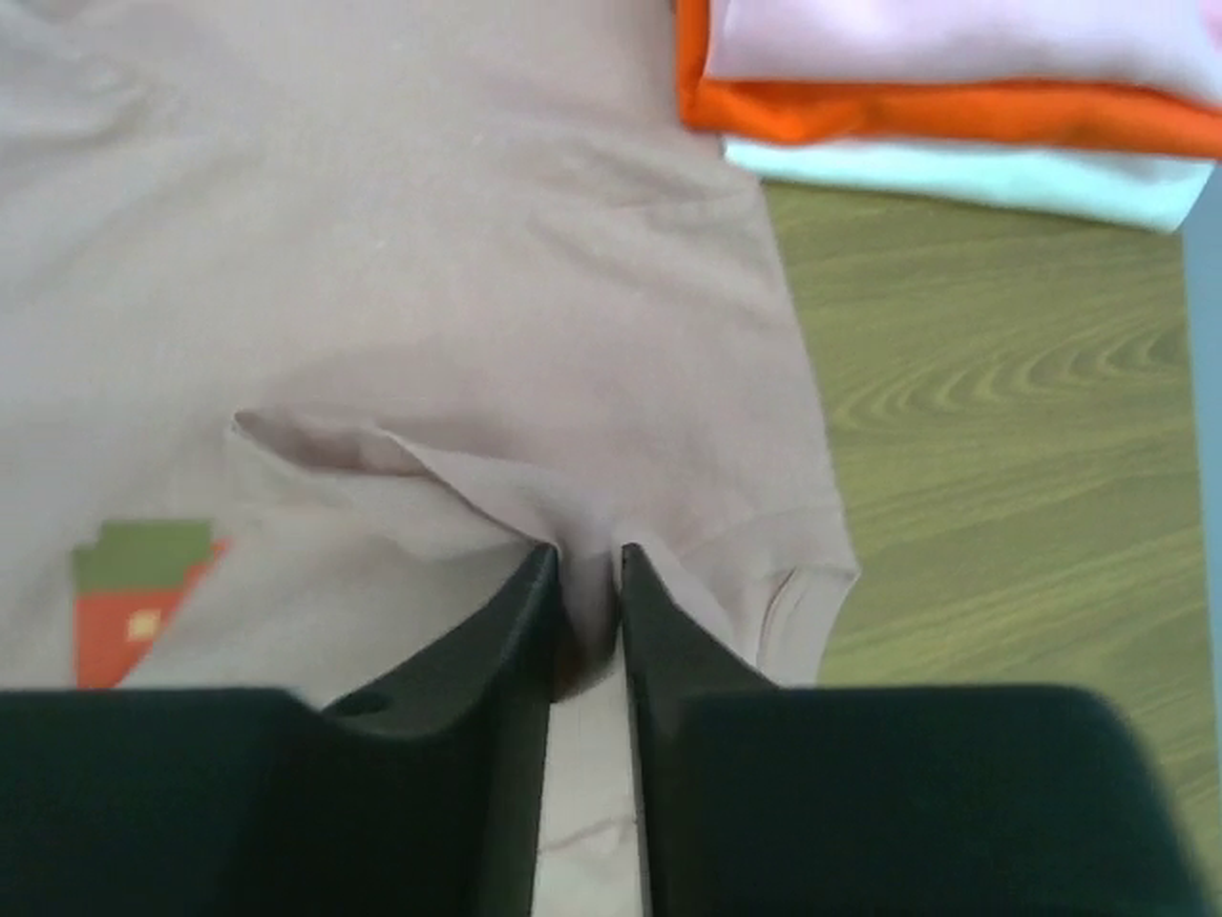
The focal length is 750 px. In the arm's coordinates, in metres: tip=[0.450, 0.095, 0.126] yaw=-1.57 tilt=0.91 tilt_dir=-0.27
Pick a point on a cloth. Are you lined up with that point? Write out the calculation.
Cloth: at (388, 287)
Where the gripper would land if lowered vertically: (520, 533)
Error right in the picture ≈ -0.034 m
Error up in the picture ≈ 0.075 m
Picture right, in the arm's axes = (cos(yaw), sin(yaw)) = (cos(-1.57), sin(-1.57)) = (0.001, -1.000)
Picture up, in the arm's axes = (-sin(yaw), cos(yaw)) = (1.000, 0.001)
Move = error right × picture right + error up × picture up = -0.034 × (0.001, -1.000) + 0.075 × (1.000, 0.001) = (0.075, 0.034) m
Target = tip + move = (0.450, 0.095) + (0.075, 0.034) = (0.525, 0.129) m
Length of the move = √(0.075² + 0.034²) = 0.082 m
Lined up (within 0.02 m)? 0.082 ≥ 0.02, so no
